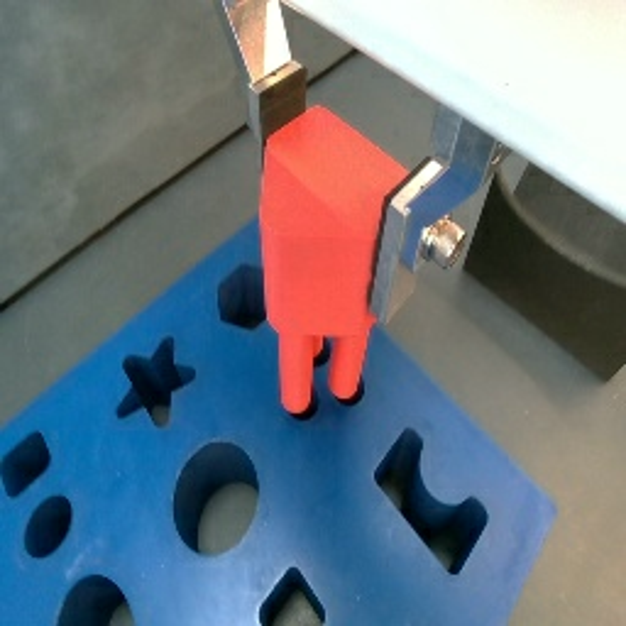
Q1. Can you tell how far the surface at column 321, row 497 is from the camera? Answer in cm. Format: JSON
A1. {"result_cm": 19.2}

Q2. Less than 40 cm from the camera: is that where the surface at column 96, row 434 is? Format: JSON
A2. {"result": true}

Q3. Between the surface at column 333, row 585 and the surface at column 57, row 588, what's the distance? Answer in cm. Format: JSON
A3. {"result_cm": 12.7}

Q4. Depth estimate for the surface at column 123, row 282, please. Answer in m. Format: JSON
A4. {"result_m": 0.325}

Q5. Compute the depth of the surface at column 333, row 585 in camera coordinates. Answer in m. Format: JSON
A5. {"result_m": 0.174}

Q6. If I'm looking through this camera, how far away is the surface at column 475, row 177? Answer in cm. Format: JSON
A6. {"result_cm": 9.7}

